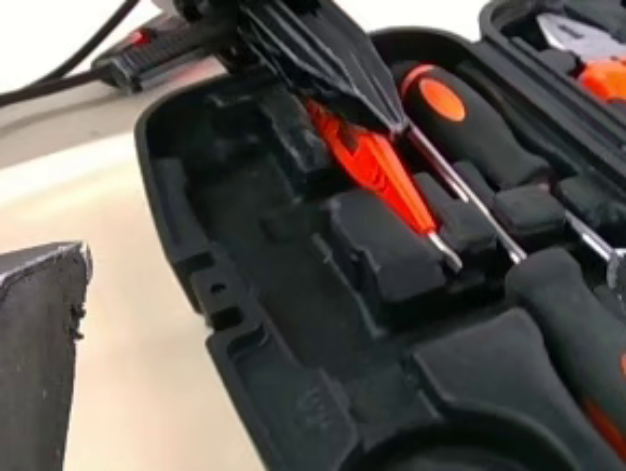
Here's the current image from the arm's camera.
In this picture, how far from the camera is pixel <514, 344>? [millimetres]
224 millimetres.
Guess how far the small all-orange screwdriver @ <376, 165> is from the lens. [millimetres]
Close to 288 millimetres.
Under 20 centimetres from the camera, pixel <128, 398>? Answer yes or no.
no
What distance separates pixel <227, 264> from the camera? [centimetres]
25.3 centimetres or so.
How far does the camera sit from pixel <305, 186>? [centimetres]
Roughly 30.9 centimetres.
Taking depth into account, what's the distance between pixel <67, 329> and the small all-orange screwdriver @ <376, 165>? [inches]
7.9 inches
